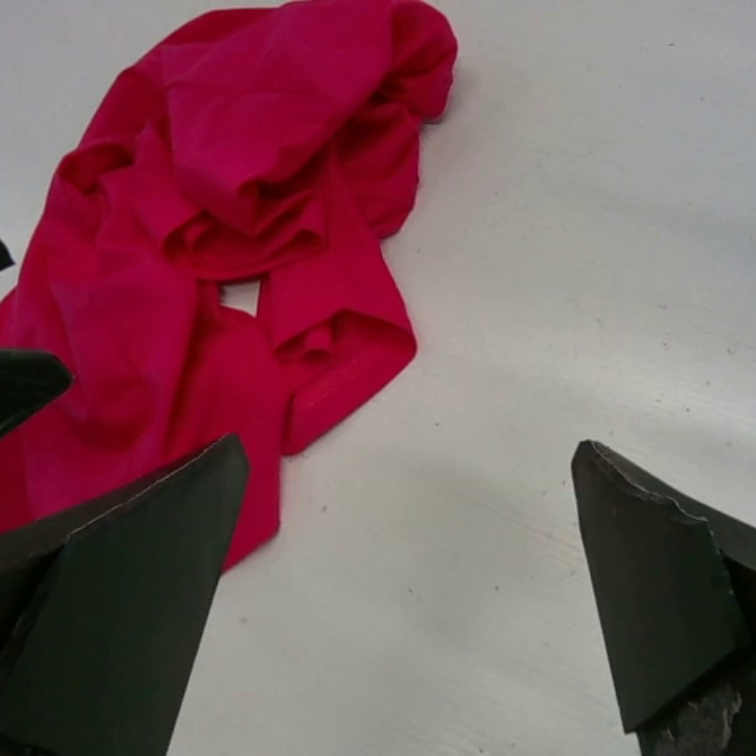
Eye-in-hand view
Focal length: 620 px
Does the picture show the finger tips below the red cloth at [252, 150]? Yes.
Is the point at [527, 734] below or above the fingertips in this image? Below.
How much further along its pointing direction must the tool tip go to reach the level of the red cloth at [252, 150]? About 236 millimeters.
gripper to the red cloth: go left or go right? Left.
